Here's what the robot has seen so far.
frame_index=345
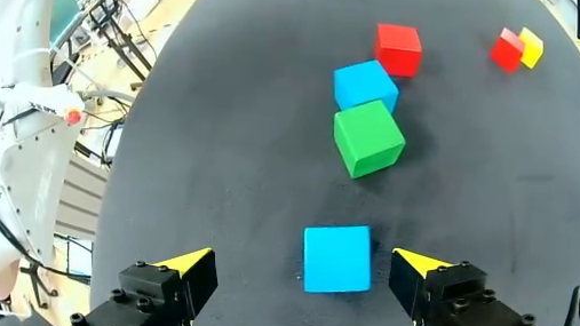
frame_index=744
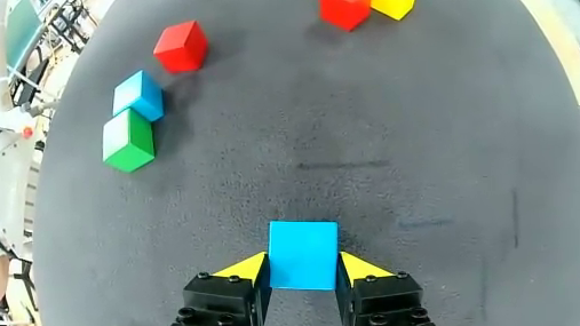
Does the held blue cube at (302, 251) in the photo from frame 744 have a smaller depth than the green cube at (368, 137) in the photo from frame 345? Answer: Yep.
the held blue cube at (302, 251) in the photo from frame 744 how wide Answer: 0.029 m.
